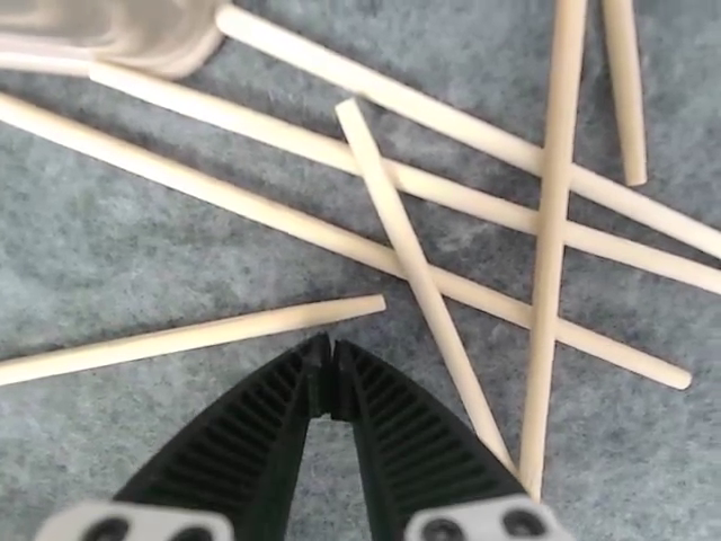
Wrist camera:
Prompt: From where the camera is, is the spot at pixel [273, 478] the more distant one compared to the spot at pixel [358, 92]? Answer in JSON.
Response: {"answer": false}

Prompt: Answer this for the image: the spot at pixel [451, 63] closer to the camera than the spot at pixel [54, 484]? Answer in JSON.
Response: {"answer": true}

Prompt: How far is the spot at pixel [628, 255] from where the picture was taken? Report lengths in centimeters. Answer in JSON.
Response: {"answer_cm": 13.3}

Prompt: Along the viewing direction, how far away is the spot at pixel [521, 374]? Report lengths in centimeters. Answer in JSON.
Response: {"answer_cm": 14.3}

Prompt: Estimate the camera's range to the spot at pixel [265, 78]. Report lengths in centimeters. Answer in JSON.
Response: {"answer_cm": 11.6}

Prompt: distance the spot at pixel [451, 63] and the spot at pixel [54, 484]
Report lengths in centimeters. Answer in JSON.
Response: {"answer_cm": 15.0}

